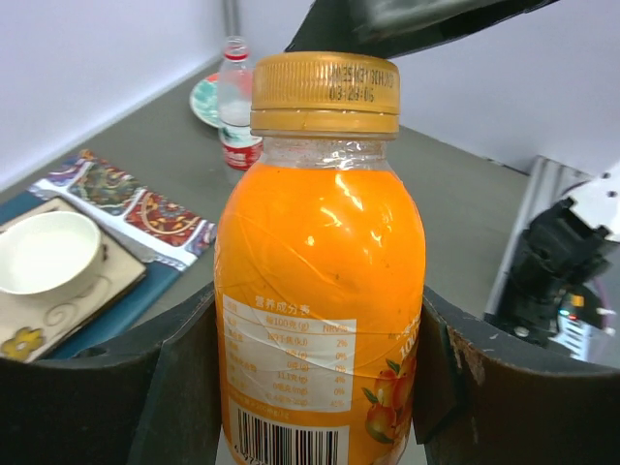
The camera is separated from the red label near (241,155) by 0.55 m.
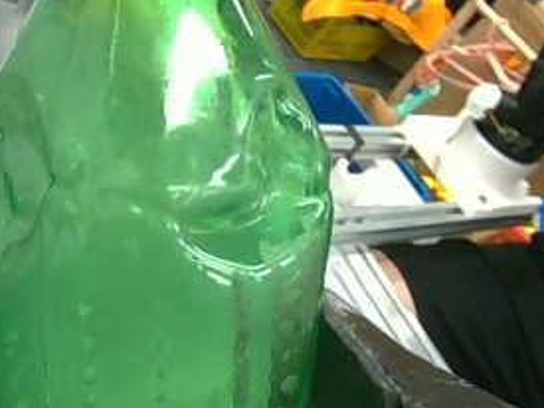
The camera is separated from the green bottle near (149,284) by 0.11 m.
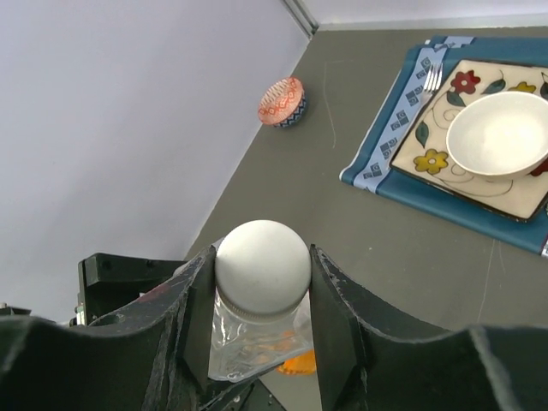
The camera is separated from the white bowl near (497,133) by 0.44 m.
